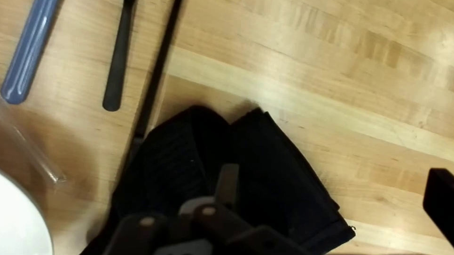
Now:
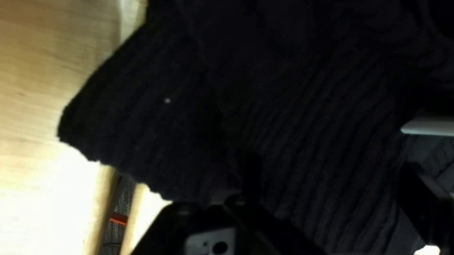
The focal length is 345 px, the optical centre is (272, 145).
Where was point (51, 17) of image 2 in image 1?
[63, 214]
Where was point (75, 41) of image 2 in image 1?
[74, 223]
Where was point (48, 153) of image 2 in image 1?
out of view
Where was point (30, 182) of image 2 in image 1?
out of view
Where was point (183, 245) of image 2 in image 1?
on the gripper
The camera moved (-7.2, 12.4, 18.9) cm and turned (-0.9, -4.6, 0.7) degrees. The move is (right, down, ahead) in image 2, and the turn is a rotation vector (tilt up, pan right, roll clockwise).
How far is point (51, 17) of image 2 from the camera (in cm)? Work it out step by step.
Match in image 1: (63, 214)
Lens distortion: small
Corrected for the turn = (63, 214) rotated by (0.9, 4.6, -0.7) degrees = (100, 208)
Disparity in y = 208 − 17 = 191 px
Pixels from centre = 208 − 145 = 63 px
Depth = (focal length × move down − pixels from centre × move ahead) ÷ disparity = (345 × 12.4 − 63 × 18.9) ÷ 191 = (4278 − 1190.7) ÷ 191 = 3087.3 ÷ 191 = 16.2 cm
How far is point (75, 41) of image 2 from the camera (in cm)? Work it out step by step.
Match in image 1: (74, 223)
Lens distortion: small
Corrected for the turn = (74, 223) rotated by (0.9, 4.6, -0.7) degrees = (111, 216)
Disparity in y = 216 − 41 = 175 px
Pixels from centre = 216 − 145 = 71 px
Depth = (focal length × move down − pixels from centre × move ahead) ÷ disparity = (345 × 12.4 − 71 × 18.9) ÷ 175 = (4278 − 1341.9) ÷ 175 = 2936.1 ÷ 175 = 16.8 cm
